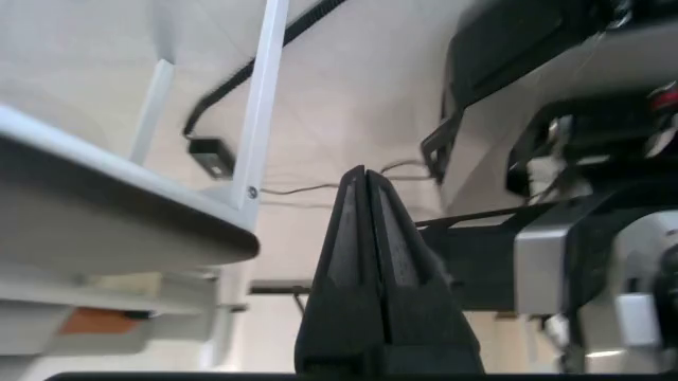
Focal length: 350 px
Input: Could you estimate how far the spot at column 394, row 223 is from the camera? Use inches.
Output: ~4.2 inches
